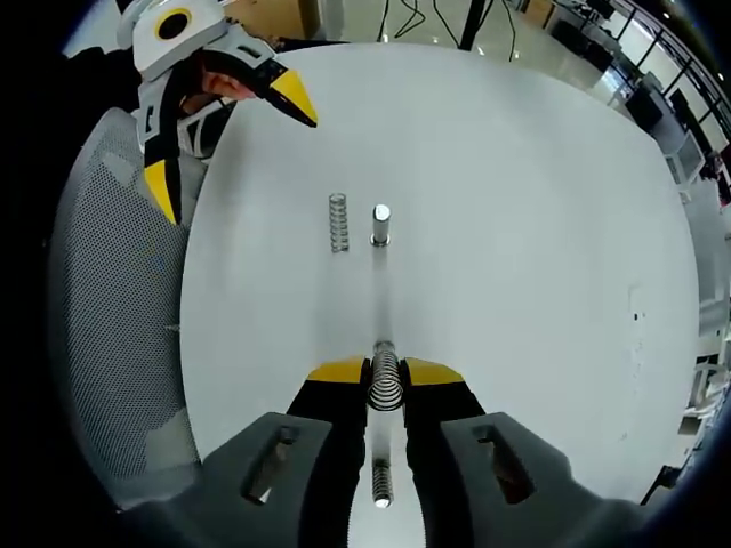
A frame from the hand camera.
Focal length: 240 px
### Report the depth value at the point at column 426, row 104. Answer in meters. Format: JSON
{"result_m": 0.268}

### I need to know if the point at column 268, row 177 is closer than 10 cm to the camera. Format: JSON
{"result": false}

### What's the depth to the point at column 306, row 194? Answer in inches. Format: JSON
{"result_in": 8.9}

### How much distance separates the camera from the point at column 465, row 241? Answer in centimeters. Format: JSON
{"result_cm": 21.6}

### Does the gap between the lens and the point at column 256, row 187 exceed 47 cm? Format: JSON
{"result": false}

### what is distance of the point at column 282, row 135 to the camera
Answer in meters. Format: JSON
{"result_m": 0.251}

